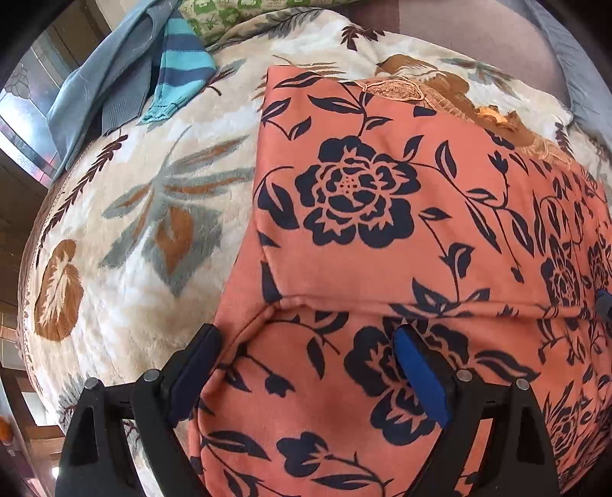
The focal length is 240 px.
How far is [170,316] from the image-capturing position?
0.362ft

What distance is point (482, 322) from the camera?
9.3cm

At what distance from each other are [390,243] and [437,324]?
0.161ft

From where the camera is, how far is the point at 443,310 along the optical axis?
97 millimetres

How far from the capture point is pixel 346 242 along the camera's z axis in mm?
110

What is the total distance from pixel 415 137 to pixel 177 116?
0.792 ft

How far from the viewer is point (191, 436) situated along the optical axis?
0.290 feet

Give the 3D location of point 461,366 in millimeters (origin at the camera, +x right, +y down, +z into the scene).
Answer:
(81, 54, 93)

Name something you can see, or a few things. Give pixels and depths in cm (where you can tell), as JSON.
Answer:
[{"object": "blue garment", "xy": [100, 84]}, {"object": "turquoise striped garment", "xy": [184, 65]}, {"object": "cream leaf-patterned blanket", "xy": [126, 229], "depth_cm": 15.3}]

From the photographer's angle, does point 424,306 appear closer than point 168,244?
Yes

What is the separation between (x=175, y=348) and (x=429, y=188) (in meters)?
0.167

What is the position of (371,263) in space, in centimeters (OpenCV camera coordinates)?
(3.1, 0.0, 10.6)

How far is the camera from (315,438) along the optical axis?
0.087 m

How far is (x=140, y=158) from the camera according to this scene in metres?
0.187

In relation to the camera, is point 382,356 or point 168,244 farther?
point 168,244

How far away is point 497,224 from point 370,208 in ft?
0.286

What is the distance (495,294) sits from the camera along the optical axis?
0.302 feet
